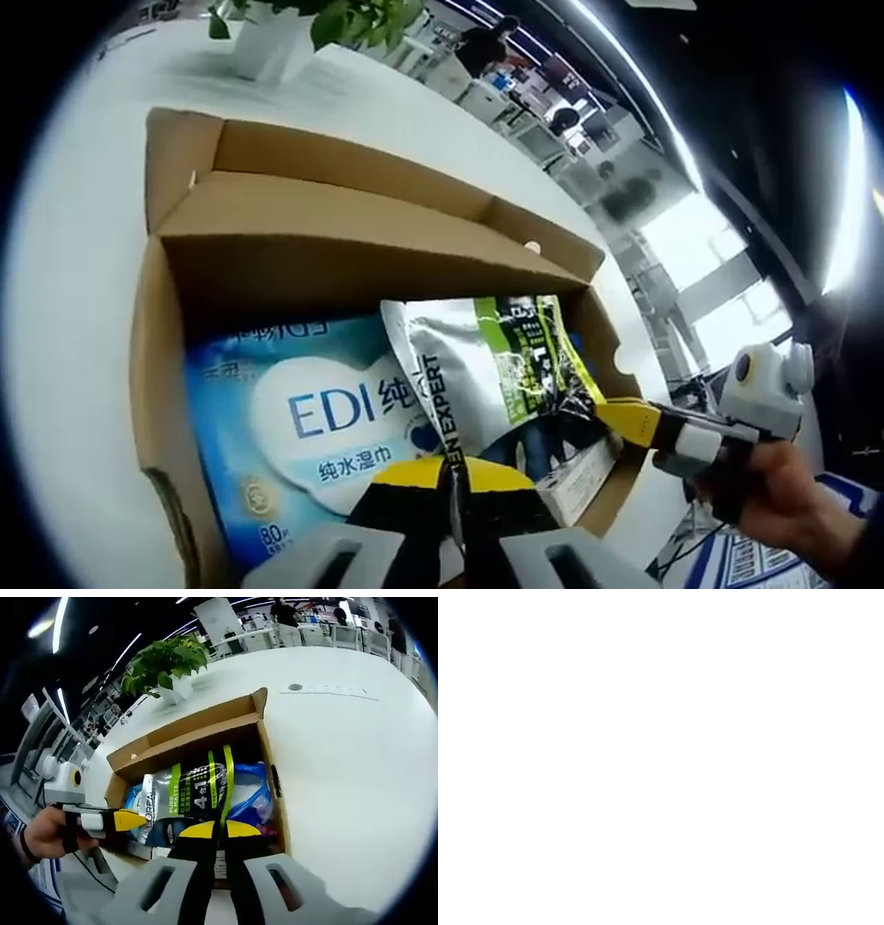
Tell me the distance from the viewpoint to the pouch at (195, 793).
Answer: 16.1cm
How much depth separates the box at (199, 720) from the spot at pixel (210, 656)?
Answer: 338.6cm
Can you tell me whether the spot at pixel (105, 719) or the spot at pixel (208, 814) is closer to the camera?
Answer: the spot at pixel (208, 814)
Could you estimate how far the table at (342, 768) is from the camera?
Answer: 15.3cm
Of the spot at pixel (294, 843) and the spot at pixel (252, 654), which lies nearer to the camera?
Answer: the spot at pixel (294, 843)
For the log: distance between the pouch at (195, 793) and the table at (342, 768)?
Answer: 20.8cm
How far would I have to move to get from the box at (199, 720) to the spot at pixel (208, 814) in a straight line?
Answer: 23.1cm
Depth of the spot at pixel (300, 662) from the viewer?
Answer: 40.2cm
